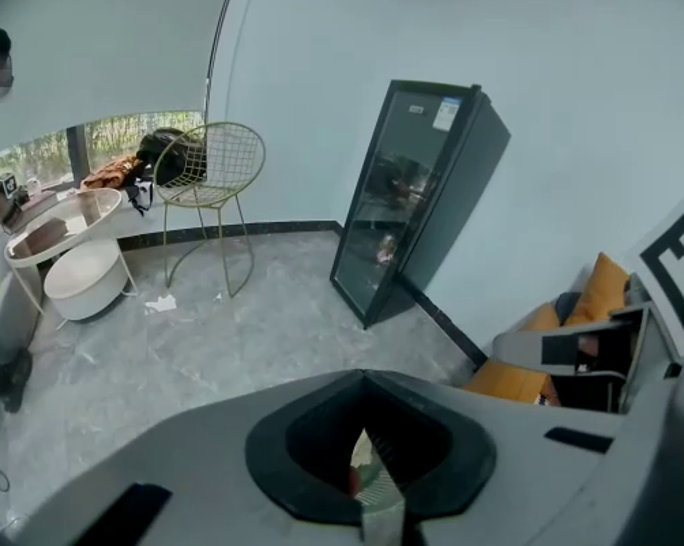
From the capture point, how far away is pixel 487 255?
82.2 cm

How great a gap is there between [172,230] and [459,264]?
5.486ft

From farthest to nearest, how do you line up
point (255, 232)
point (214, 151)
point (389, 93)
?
point (255, 232) > point (214, 151) > point (389, 93)

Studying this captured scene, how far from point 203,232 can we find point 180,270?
12.25 inches

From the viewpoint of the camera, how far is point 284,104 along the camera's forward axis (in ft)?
3.067

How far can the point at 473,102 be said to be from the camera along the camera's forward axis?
40.9cm

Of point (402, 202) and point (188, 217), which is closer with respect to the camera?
point (402, 202)

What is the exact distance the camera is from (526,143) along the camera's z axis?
0.565 metres

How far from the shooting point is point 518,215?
2.198ft

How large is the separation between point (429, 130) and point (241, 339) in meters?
1.041

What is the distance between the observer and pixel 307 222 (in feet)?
5.015

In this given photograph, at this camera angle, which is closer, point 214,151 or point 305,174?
point 214,151

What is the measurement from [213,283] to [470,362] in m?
1.429

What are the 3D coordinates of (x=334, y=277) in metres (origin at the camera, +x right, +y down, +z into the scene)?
(-0.042, 0.023, 1.138)

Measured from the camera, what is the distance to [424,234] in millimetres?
707

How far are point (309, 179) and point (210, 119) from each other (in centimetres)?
69.7

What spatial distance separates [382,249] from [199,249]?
1.095 meters

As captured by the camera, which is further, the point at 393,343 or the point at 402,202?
the point at 393,343

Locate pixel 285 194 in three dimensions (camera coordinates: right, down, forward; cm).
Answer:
(-38.2, -52.7, 130.8)

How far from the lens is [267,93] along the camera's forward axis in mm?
863

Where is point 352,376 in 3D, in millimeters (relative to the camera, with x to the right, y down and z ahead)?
(5, 53, 98)

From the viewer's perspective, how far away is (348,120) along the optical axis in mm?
1135

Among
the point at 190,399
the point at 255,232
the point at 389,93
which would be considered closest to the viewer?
the point at 190,399
